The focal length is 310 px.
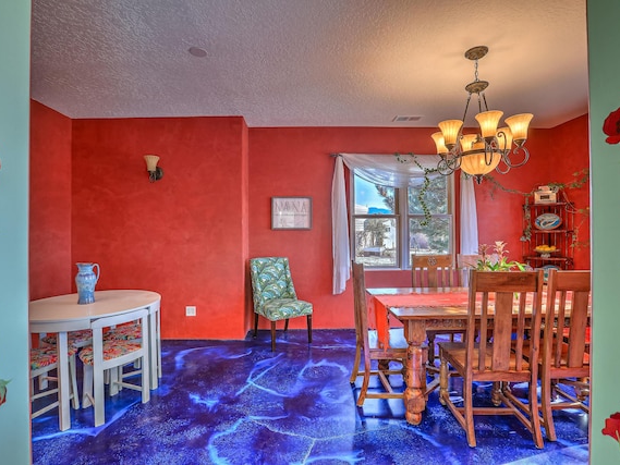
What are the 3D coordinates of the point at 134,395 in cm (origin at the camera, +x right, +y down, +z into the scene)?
(-133, 124, 234)

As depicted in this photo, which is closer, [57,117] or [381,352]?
[381,352]

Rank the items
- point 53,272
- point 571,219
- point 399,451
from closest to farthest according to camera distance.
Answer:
1. point 399,451
2. point 53,272
3. point 571,219

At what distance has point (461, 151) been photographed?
2525 millimetres

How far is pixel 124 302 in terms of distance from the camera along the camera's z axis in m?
2.22

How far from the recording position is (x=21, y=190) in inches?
29.7

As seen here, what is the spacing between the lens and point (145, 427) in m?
1.95

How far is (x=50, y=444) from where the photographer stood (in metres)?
1.77

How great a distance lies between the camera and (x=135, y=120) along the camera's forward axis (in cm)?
353

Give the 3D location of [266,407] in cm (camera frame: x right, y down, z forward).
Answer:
(-31, 123, 219)

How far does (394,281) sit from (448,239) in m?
0.90

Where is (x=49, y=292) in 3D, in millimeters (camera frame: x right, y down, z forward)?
(-2706, 622, 3179)

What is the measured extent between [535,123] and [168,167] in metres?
4.47

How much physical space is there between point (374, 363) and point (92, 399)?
2.27m

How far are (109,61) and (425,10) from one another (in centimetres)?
231

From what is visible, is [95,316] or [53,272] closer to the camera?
[95,316]

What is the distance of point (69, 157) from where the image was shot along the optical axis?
11.5 feet

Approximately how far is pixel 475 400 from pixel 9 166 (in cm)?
288

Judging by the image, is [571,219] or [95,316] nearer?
[95,316]

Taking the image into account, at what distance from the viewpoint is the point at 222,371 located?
9.01 feet

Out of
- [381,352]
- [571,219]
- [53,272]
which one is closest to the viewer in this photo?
[381,352]

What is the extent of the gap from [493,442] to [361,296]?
43.9 inches

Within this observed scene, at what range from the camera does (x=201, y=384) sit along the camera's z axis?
250cm
